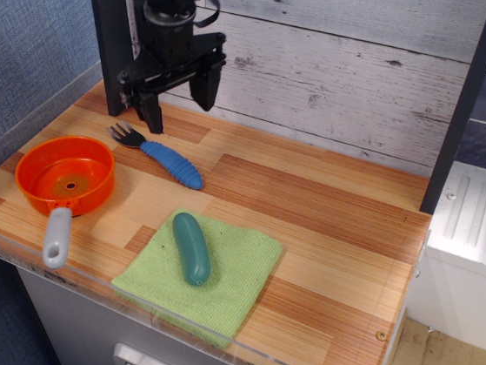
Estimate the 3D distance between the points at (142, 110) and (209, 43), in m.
0.080
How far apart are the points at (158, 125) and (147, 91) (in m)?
0.040
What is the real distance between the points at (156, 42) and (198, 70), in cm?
5.5
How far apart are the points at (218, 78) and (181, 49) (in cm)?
5.6
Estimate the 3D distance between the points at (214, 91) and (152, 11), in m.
0.102
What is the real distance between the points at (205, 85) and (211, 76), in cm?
1.4
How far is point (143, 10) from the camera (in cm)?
39.8
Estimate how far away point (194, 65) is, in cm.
45.7
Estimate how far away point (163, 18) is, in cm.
39.2
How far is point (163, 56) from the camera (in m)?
0.417
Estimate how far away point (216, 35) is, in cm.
45.3
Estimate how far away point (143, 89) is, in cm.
43.4
